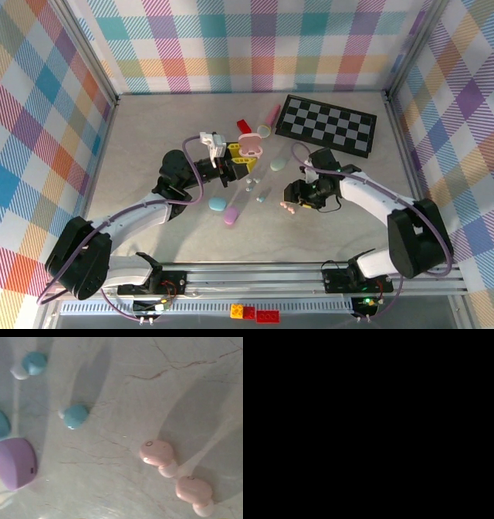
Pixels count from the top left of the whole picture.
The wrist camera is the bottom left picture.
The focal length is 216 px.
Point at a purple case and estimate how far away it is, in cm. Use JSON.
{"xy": [14, 461], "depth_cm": 21.2}
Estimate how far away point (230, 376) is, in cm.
10.6
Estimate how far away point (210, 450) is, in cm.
12.3
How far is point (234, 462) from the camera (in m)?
0.118
